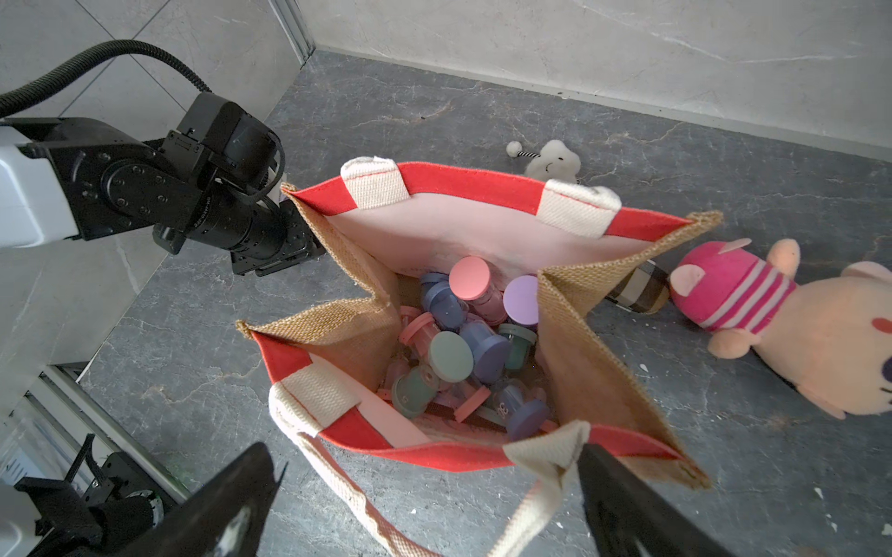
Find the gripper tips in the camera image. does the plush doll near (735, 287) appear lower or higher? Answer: higher
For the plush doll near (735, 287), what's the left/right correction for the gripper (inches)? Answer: right: 11.2 in
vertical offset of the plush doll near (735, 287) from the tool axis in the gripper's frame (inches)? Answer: down: 2.0 in
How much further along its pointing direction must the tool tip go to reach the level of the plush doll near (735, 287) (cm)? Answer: about 20.1 cm
